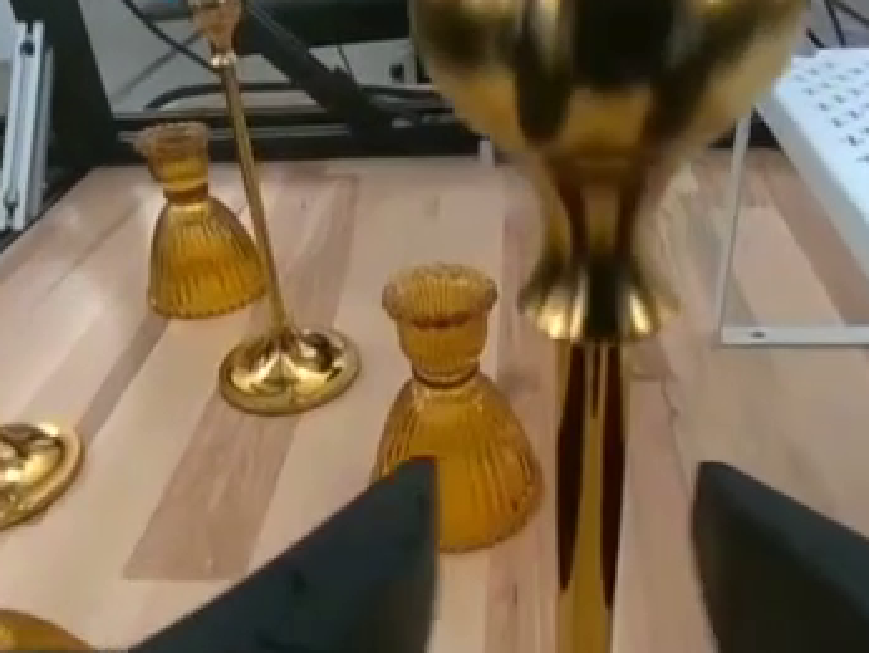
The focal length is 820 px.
**Which is it in the photo: is the short amber-gold cone-shaped holder near (453, 423) up or down from the short ribbed gold holder near (207, 282)?**
down

**which direction in depth does the short ribbed gold holder near (207, 282) travel to get to the short amber-gold cone-shaped holder near (453, 423): farther from the camera or closer to it?**
closer

**Which way along the image's horizontal axis does the short amber-gold cone-shaped holder near (453, 423) need to go to meet the short ribbed gold holder near (207, 282)? Reply with left or right.**
left

